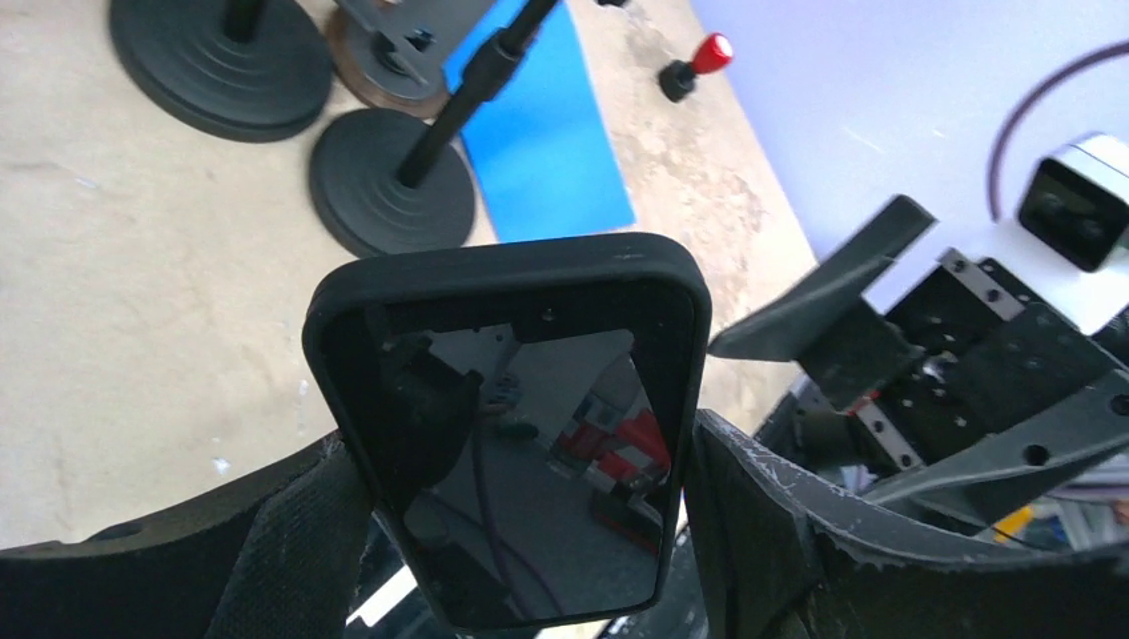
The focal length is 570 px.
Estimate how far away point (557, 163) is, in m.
0.481
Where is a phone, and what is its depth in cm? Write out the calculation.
Position in the image: (507, 356)
Opposite edges: (352, 451), (692, 419)
Size in pixels = sqrt((692 - 352)^2 + (451 - 419)^2) = 342 px
True size: about 6.9 cm
Distance = focal length * true size / size in pixels = 570 * 6.9 / 342 = 11.5 cm
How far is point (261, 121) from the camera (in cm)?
32.1
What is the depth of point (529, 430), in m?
0.117
